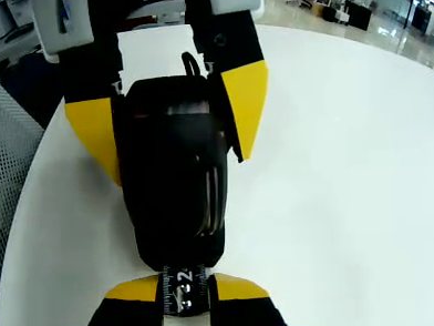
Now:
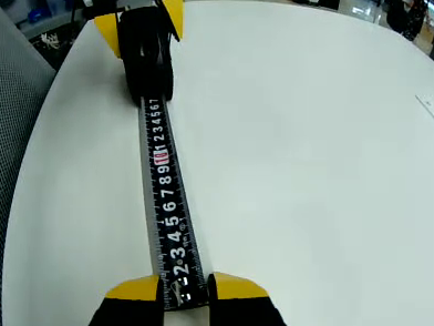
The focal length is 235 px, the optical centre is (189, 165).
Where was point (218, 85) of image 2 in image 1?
[288, 224]
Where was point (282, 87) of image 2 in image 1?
[370, 220]
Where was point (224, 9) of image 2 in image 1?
[276, 41]
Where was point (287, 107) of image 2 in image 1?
[372, 266]
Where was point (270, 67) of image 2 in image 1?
[354, 173]
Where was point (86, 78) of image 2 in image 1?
[79, 163]
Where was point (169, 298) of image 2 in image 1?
on the gripper
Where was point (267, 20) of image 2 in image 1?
[331, 66]
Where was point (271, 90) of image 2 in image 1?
[357, 231]
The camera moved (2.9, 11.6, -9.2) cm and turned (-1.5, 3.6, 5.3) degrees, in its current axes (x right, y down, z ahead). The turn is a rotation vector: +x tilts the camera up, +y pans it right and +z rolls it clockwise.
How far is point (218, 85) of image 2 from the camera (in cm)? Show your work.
Match in image 1: (288, 224)
Lens distortion: too large to triangulate
Estimated depth ≈ 24.1 cm
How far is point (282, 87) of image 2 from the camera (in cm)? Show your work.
Match in image 1: (370, 220)
Lens distortion: too large to triangulate
Estimated depth ≈ 24.0 cm
